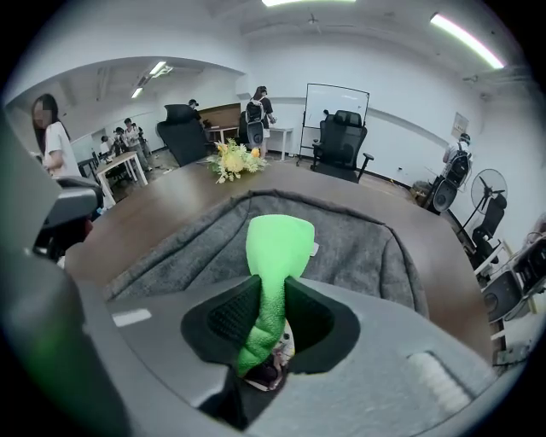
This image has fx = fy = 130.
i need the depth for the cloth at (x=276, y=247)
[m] 0.113 m
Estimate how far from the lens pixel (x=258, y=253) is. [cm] 11.3 cm
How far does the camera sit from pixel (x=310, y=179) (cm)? 42.3 cm
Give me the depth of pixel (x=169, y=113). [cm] 67.9 cm
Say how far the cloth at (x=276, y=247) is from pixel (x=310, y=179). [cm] 36.5 cm
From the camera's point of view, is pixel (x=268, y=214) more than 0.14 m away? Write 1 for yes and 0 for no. 1
